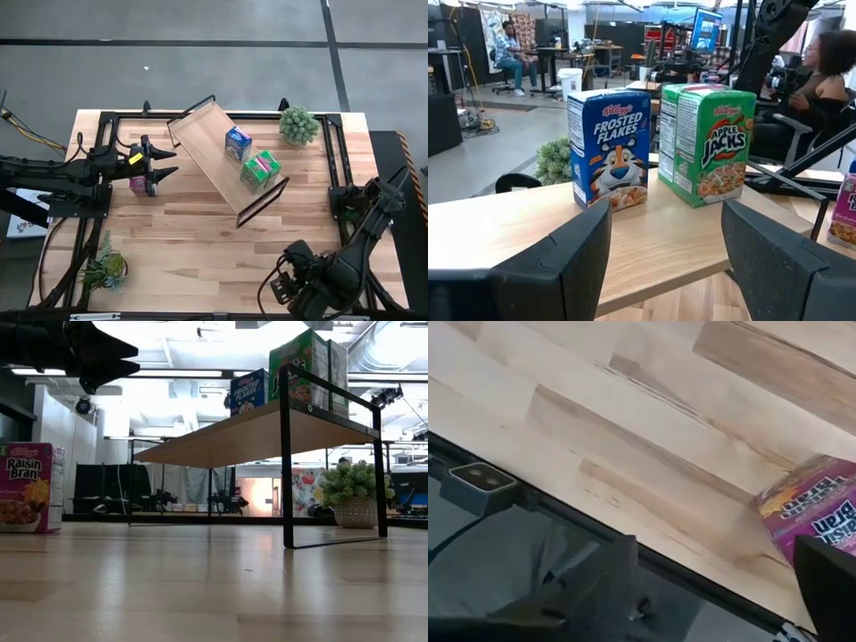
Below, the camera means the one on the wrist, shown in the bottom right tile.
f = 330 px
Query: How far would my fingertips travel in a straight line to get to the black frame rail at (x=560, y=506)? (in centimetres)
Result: approximately 26.2cm
